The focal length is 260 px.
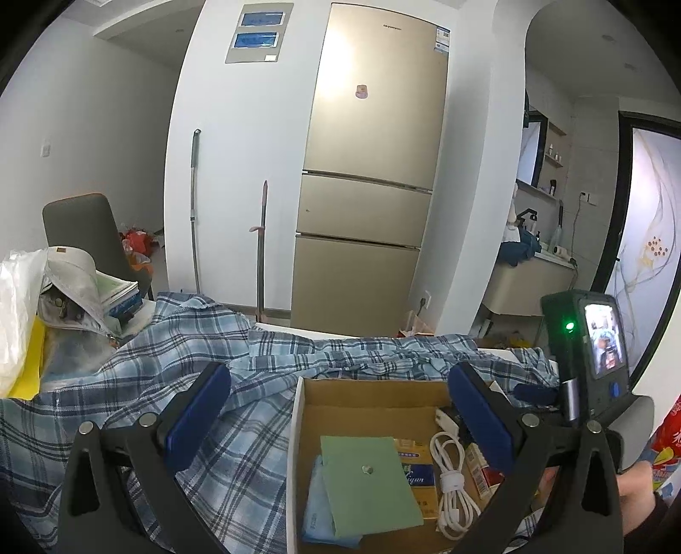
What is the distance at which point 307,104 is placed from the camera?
119.7 centimetres

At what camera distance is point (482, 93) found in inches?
35.55

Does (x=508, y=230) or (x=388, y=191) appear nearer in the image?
(x=388, y=191)

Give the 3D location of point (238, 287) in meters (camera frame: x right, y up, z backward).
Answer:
(-0.671, 0.002, -1.633)

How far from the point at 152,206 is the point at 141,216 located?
0.24m

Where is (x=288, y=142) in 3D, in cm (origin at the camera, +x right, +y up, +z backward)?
(-29.0, 81.2, -128.7)

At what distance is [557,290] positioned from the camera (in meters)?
1.30

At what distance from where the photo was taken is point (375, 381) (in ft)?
0.86

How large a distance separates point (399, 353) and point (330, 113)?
0.89 metres

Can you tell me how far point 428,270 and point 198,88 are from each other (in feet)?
6.04

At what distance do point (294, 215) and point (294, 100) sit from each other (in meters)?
0.69

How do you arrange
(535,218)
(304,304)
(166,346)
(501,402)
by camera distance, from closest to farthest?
(501,402) → (166,346) → (304,304) → (535,218)

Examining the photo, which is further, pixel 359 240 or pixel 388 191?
pixel 359 240

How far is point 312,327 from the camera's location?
120.1cm

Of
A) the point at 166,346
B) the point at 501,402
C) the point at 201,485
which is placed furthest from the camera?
the point at 166,346

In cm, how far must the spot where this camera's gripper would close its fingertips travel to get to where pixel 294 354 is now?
22.2

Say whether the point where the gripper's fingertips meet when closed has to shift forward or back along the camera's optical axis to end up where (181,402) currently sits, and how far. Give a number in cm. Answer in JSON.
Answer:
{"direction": "back", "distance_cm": 5.9}

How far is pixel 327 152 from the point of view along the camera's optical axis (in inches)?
35.02

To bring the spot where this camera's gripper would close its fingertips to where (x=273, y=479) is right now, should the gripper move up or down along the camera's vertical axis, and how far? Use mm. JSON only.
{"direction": "down", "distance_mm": 132}

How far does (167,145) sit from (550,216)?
9.198ft

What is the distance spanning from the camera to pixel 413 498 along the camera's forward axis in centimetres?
14.9

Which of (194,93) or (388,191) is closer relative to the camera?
(388,191)

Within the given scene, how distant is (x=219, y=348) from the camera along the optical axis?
1.008ft

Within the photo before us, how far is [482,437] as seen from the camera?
7.1cm

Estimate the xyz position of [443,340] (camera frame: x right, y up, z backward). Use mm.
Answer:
(183, -94, -435)

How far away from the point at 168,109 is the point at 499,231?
3.86 meters

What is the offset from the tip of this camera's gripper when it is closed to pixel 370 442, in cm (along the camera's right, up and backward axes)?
(2.7, -10.3, -7.4)
